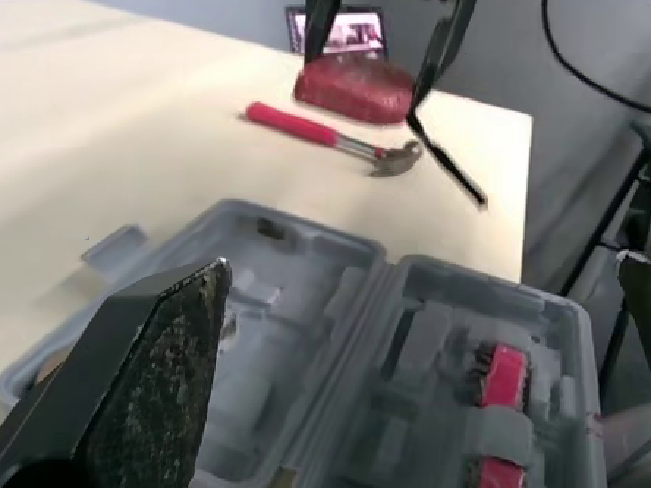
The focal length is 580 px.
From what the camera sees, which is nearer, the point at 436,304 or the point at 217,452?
the point at 217,452

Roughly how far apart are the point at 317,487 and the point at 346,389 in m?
0.055

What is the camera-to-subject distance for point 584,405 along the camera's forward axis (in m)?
0.260

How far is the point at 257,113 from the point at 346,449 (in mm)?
388

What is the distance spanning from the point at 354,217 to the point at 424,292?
102 millimetres

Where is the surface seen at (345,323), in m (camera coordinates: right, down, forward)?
(0.011, 0.041, 0.298)

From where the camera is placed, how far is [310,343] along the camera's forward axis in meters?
0.288

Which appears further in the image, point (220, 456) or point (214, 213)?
point (214, 213)

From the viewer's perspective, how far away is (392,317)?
1.022ft

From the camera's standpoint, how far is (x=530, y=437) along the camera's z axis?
0.801ft

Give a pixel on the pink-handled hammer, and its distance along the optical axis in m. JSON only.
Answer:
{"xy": [336, 137], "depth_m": 0.535}

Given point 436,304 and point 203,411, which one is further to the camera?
point 436,304

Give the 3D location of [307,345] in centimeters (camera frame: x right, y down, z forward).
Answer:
(-0.8, 5.0, 28.7)

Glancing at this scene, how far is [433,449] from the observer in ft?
0.798

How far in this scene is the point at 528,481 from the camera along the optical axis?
0.231m

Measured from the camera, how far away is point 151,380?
2.83 inches

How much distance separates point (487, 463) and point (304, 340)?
10.5 centimetres

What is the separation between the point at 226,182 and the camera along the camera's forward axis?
0.444 metres
